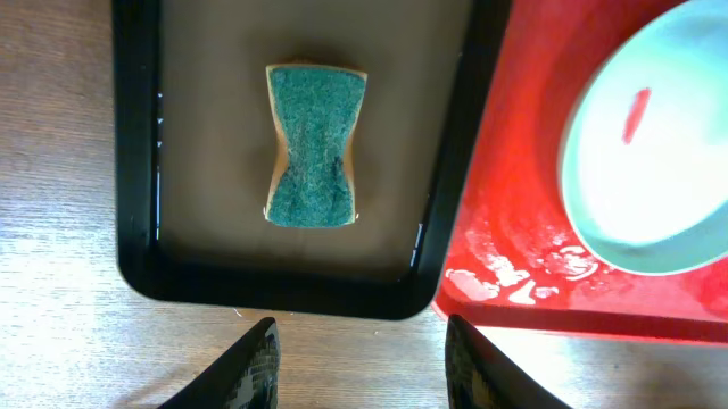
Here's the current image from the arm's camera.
Q1. Hit the black tray seen at (167, 278) sideways toward the nearest side edge of the frame. Which way is that, left or right?
A1. left

Q2. When the black tray seen at (167, 278) is dragged toward the photo's centre, which side of it leads, right or left?
A2. right

